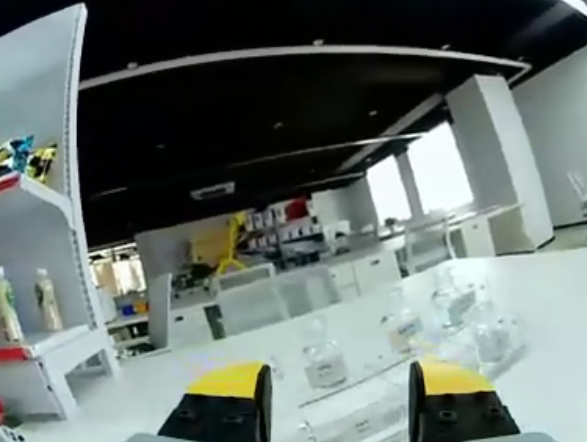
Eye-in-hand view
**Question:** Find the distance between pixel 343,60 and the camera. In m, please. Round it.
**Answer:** 3.2 m.

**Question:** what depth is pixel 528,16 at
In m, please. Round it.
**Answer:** 2.6 m.

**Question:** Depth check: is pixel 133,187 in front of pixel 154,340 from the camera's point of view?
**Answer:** No.

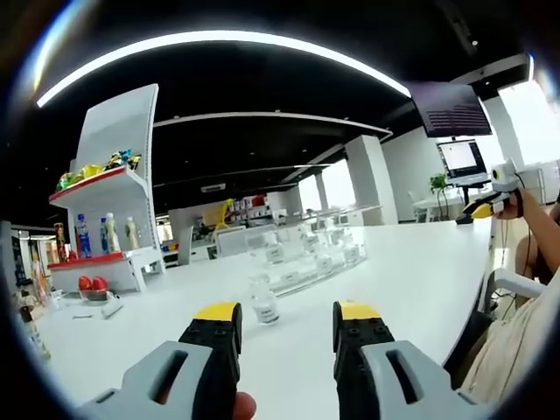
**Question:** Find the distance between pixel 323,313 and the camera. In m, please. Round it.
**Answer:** 0.3 m.

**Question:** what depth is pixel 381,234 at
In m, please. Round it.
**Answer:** 0.8 m.

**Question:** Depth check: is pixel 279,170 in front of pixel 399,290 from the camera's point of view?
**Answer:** No.

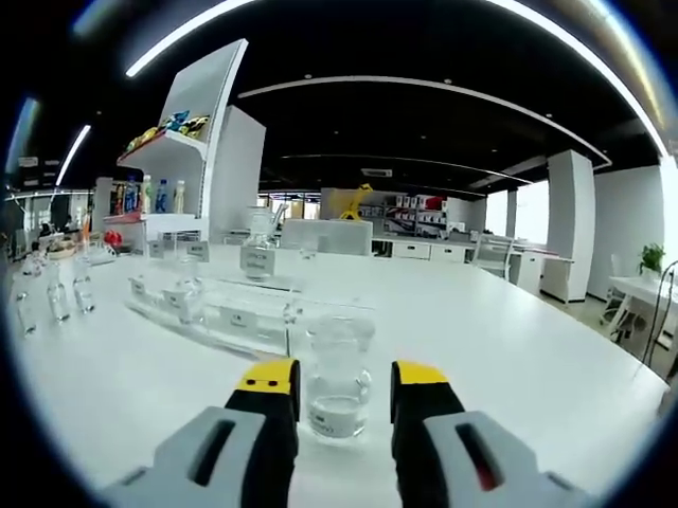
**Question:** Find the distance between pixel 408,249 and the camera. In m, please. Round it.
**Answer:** 2.2 m.

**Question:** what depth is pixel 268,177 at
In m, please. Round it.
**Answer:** 5.2 m.

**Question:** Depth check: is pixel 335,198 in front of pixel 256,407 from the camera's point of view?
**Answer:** No.

